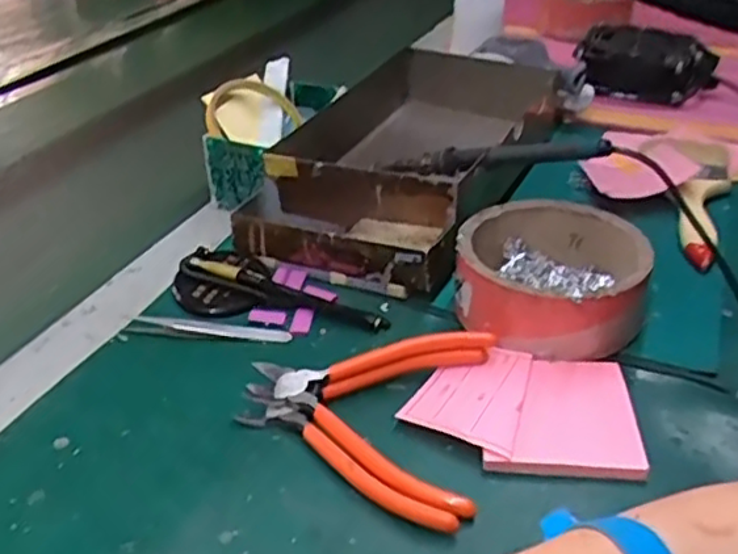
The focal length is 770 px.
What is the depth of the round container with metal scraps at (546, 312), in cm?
51.3
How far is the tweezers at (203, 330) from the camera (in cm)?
51.7
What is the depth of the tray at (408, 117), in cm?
65.9
